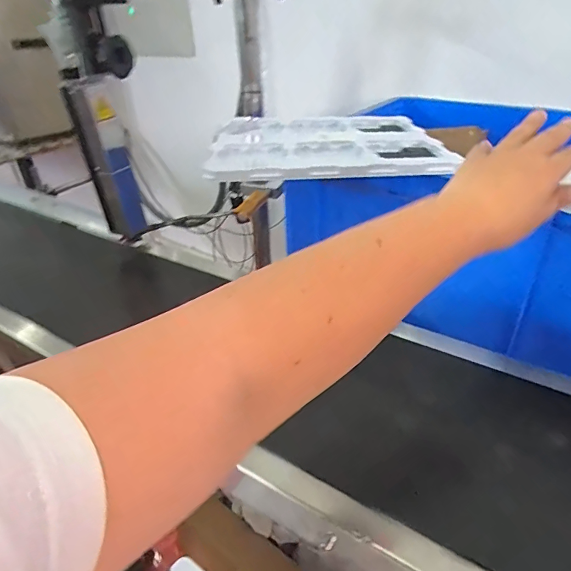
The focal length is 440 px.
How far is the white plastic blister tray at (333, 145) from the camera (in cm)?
64.3
